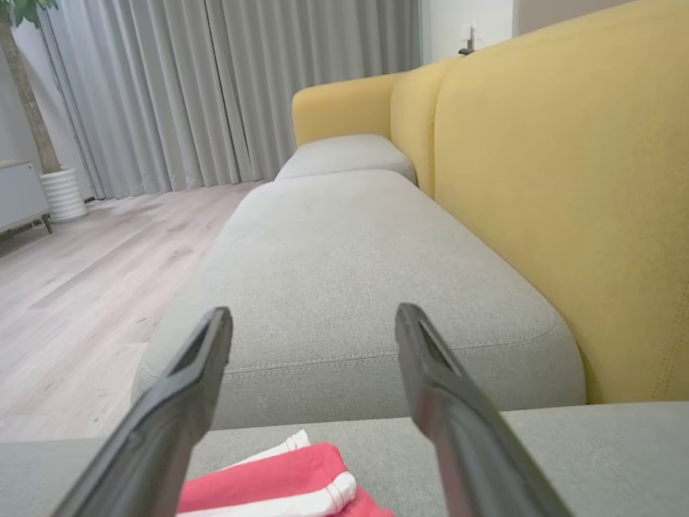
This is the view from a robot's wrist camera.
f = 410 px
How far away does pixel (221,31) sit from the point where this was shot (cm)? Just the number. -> 311
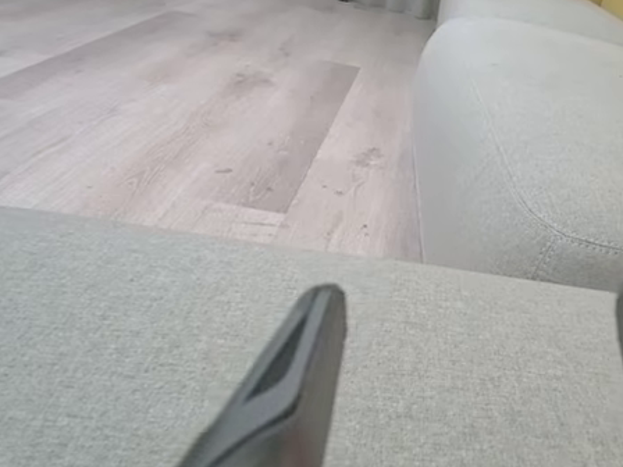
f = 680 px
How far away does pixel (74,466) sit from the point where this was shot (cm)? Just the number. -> 23
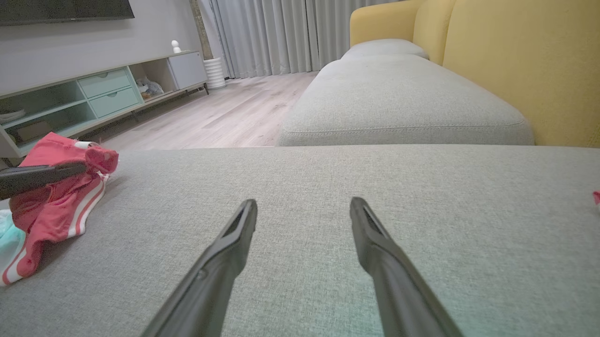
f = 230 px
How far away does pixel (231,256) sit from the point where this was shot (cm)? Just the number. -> 8
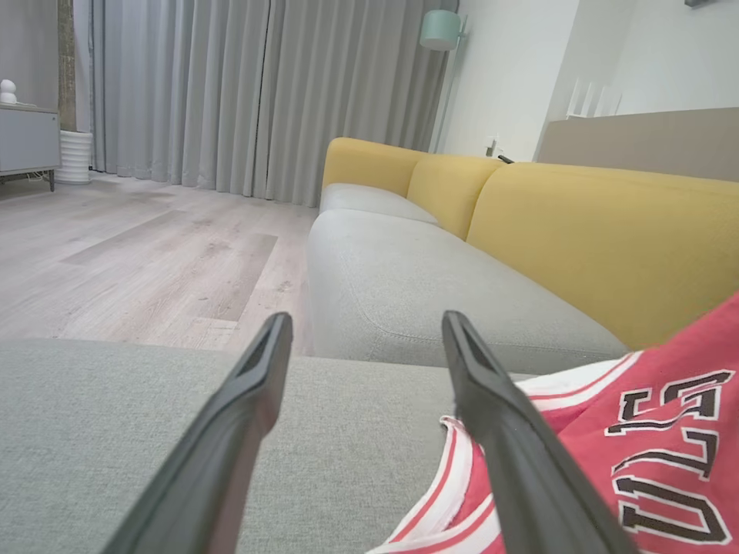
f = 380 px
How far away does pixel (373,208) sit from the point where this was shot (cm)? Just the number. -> 180
